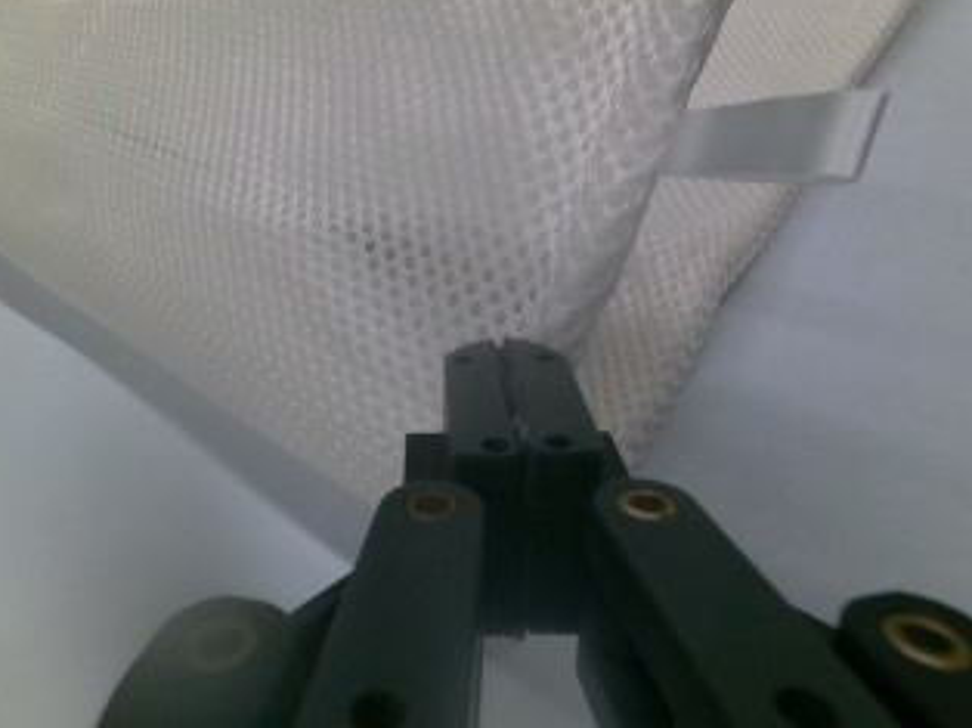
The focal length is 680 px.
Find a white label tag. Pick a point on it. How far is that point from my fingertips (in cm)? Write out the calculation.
Where the fingertips would meet: at (494, 395), depth ≈ 11.2 cm
White label tag: at (775, 134), depth ≈ 11.2 cm
Ahead = object depth − fingertip depth = 11.2 − 11.2 = 0.0 cm
Right of the fingertips ≈ 4.7 cm
Down from the fingertips ≈ -4.3 cm
Straight-line distance = √(ahead² + right² + down²) = √(0.0² + 4.7² + (-4.3)²) = 6.4 cm
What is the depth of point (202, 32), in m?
0.202
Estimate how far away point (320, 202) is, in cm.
16.5
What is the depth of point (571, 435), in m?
0.081
